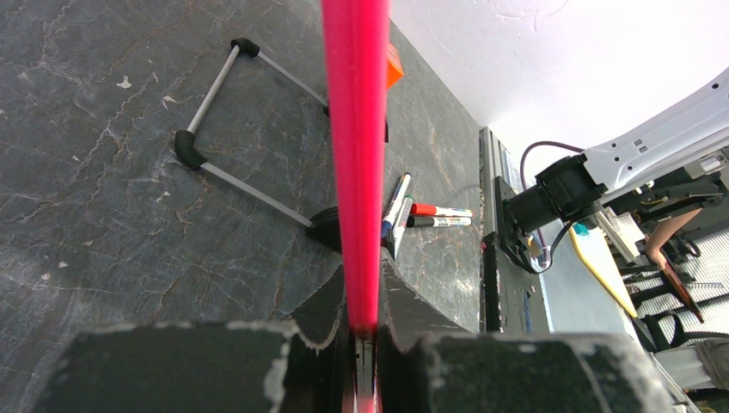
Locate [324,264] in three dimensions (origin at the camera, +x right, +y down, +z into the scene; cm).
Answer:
(-3.3, 4.0, 26.5)

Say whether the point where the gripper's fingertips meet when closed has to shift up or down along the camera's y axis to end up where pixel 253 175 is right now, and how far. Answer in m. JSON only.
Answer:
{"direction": "up", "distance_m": 0.041}

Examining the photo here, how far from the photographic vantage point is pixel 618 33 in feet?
2.253

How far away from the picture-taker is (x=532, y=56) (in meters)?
0.737

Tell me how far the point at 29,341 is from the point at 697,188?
1558 mm

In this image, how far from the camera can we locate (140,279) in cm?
17.4

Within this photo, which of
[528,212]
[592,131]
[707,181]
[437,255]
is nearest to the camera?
[437,255]

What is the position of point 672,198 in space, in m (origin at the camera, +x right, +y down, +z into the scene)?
(1.010, -0.034, 1.233)

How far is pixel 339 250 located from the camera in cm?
28.0

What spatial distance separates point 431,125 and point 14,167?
0.499 metres

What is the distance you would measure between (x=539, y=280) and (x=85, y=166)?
57.3 centimetres

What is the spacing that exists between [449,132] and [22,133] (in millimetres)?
545

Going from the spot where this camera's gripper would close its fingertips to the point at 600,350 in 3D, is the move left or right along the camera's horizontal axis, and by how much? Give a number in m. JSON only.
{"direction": "right", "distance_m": 0.024}

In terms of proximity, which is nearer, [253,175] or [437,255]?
[253,175]

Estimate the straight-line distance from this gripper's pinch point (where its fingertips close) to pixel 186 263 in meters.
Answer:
0.104

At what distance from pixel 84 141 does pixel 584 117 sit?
34.25 inches

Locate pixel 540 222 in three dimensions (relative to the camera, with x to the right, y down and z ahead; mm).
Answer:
(257, 21, 564)

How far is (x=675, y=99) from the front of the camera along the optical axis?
0.744 metres

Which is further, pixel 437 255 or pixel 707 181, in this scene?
pixel 707 181

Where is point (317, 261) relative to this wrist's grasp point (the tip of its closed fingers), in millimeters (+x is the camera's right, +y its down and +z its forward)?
(-35, 19, 112)

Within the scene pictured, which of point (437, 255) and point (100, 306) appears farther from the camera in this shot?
point (437, 255)

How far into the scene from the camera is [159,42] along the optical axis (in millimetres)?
255

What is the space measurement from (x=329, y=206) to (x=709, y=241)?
136.85 inches

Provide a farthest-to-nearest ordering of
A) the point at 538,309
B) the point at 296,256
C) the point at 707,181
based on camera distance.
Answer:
the point at 707,181, the point at 538,309, the point at 296,256

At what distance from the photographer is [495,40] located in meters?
0.730

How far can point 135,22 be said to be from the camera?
24.9cm

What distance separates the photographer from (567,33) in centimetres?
70.3
